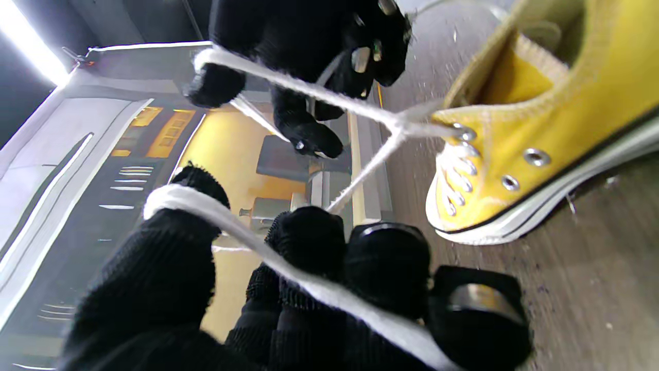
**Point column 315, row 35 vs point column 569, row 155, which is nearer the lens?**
point column 569, row 155

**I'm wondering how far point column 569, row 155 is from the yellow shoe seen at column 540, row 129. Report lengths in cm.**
1.5cm

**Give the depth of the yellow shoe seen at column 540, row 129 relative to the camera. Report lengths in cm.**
10.3cm

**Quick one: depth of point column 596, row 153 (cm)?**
9.9cm

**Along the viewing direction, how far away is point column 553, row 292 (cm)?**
15.1cm

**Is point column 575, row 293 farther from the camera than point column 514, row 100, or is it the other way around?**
point column 575, row 293

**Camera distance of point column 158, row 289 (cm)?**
5.9cm

